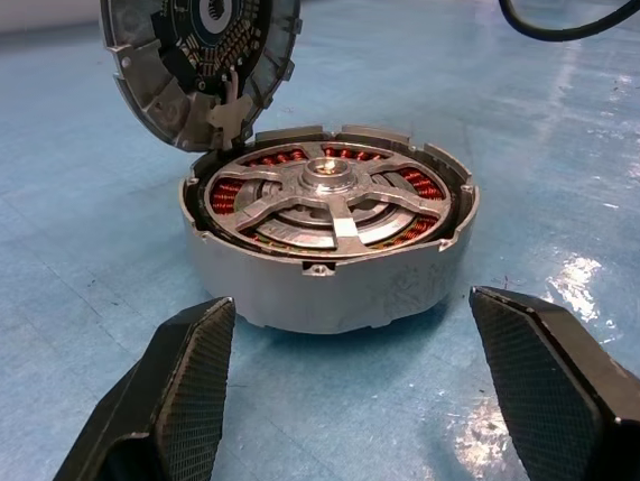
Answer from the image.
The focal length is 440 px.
1. What's the depth of the housing at x=328, y=269 in this frame (mm)? Tell me briefly.
Roughly 110 mm from the viewpoint.
2. What's the depth of the lid at x=198, y=53 in this frame (mm)? Tell me briefly.
Roughly 135 mm from the viewpoint.
3. What's the depth of pixel x=144, y=386 in this frame (mm)? Tell me briefly.
Roughly 67 mm from the viewpoint.
4. What's the depth of pixel x=381, y=237 in this frame (mm)? Tell me briefly.
Roughly 127 mm from the viewpoint.
